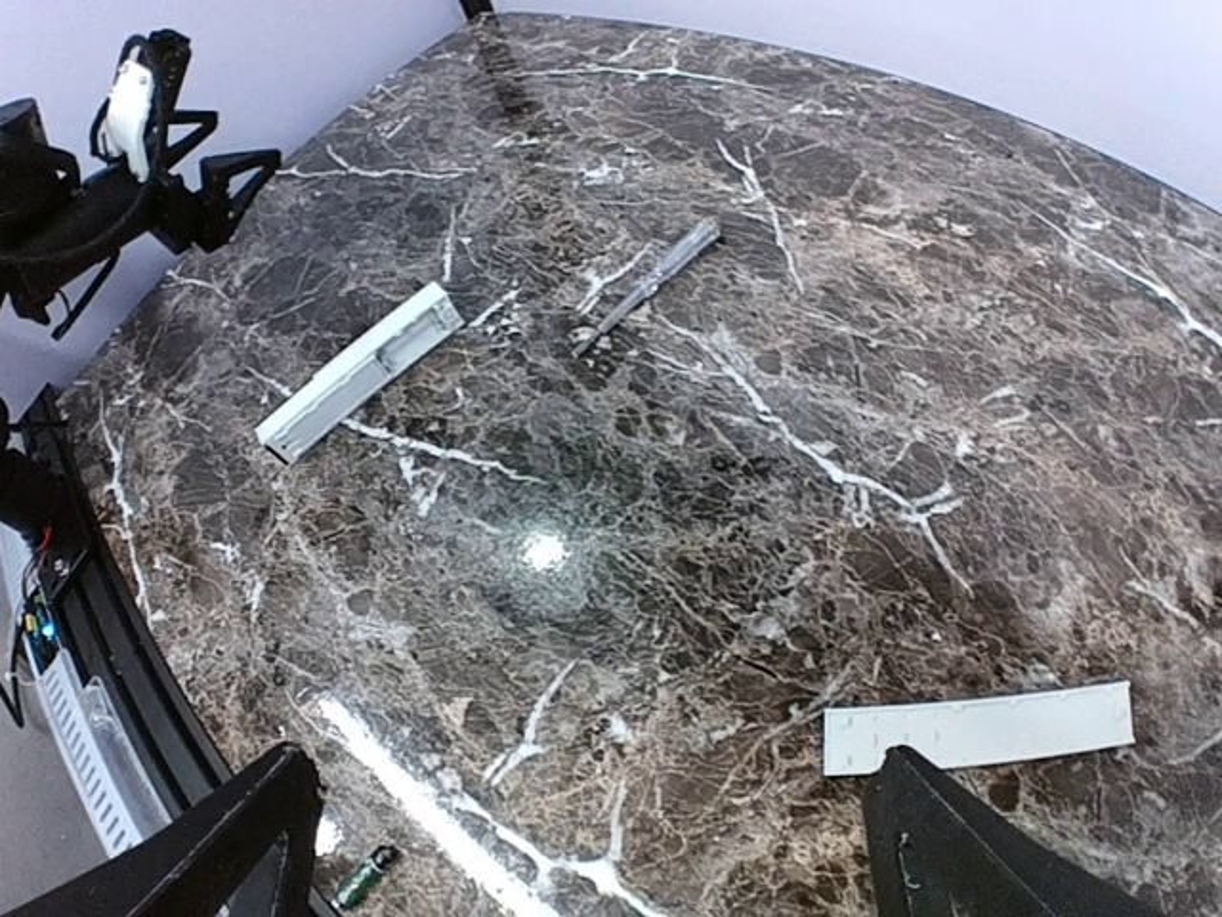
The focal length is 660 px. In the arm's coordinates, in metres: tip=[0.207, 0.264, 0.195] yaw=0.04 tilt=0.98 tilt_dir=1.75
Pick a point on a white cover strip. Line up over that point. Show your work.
White cover strip: at (1024, 726)
Going straight down, the gripper lands at: (691, 796)
Offset right in the picture ~ 0.150 m
Offset up in the picture ~ 0.010 m
Picture right, in the arm's axes = (cos(yaw), sin(yaw)) = (cos(0.04), sin(0.04)) = (0.999, 0.040)
Picture up, in the arm's axes = (-sin(yaw), cos(yaw)) = (-0.040, 0.999)
Move = offset right * picture right + offset up * picture up = 0.150 * (0.999, 0.040) + 0.010 * (-0.040, 0.999) = (0.149, 0.016) m
Goal = tip + move = (0.207, 0.264) + (0.149, 0.016) = (0.356, 0.280) m
Distance to move = sqrt(0.149**2 + 0.016**2) = 0.150 m
Already lined up (within 0.02 m)? 0.150 >= 0.02, so no
